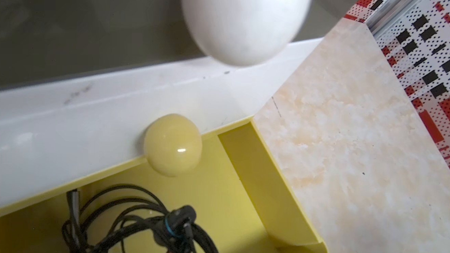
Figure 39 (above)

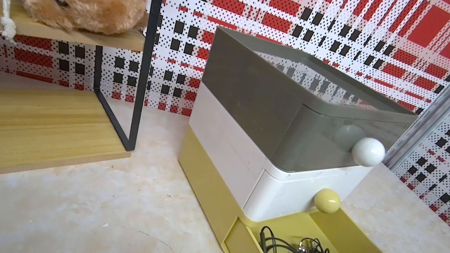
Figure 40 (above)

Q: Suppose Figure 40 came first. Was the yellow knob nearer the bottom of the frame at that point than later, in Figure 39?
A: Yes.
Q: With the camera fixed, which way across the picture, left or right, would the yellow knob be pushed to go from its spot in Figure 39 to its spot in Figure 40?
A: Right.
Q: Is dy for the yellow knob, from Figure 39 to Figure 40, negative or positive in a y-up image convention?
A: Negative.
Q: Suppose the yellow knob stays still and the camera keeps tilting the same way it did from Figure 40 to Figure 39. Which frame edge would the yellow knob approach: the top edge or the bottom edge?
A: The top edge.
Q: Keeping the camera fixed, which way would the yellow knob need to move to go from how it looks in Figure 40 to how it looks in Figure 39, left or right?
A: Left.
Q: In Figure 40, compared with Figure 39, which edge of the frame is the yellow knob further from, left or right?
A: Left.
